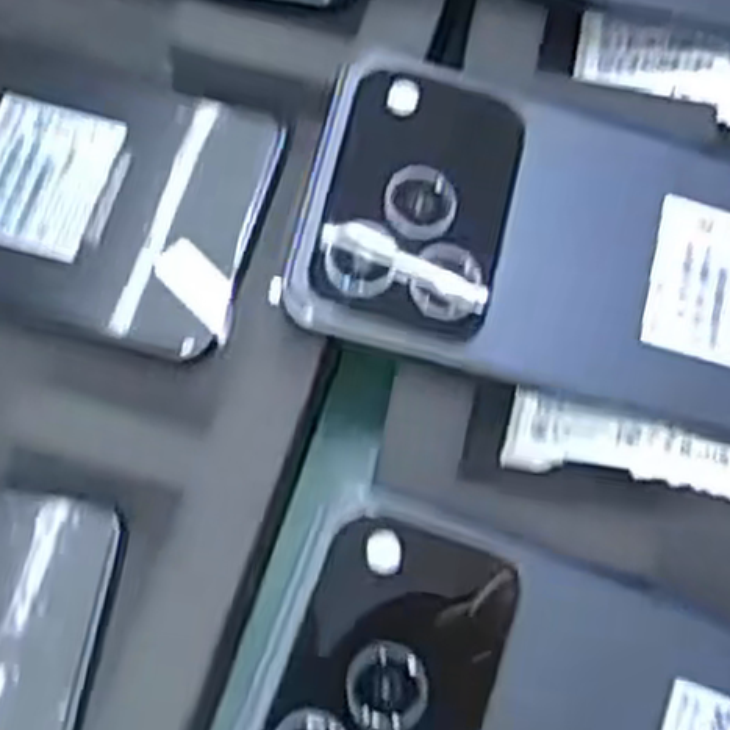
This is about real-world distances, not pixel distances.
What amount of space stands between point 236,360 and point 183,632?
0.213ft

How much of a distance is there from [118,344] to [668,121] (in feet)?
0.507

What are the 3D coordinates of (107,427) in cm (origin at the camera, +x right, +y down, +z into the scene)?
(-6.1, 1.5, 28.2)

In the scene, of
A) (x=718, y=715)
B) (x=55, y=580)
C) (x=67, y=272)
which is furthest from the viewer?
(x=67, y=272)

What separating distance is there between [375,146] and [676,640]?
137mm

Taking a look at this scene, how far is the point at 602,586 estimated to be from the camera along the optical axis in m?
0.260

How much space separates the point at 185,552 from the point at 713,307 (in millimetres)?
142

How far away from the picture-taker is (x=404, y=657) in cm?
24.5

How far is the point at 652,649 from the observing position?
255 millimetres

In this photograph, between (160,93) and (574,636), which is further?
(160,93)

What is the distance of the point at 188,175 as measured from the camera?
0.320m

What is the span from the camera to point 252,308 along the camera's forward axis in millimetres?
285

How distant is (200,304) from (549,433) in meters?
0.096

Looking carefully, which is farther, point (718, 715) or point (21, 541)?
point (21, 541)

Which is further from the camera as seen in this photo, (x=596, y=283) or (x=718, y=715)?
(x=596, y=283)

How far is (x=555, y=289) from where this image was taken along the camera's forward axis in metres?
0.283

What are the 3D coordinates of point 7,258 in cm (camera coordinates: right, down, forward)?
(-9.3, -2.7, 31.3)

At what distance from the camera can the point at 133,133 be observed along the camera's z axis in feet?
1.068

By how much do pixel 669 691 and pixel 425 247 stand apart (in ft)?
0.382

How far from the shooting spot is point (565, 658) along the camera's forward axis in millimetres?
252

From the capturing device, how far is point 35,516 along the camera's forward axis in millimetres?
286

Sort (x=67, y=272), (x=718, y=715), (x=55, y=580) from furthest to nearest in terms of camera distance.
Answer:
(x=67, y=272)
(x=55, y=580)
(x=718, y=715)

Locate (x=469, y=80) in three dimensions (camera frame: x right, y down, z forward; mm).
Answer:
(27, -72, 298)
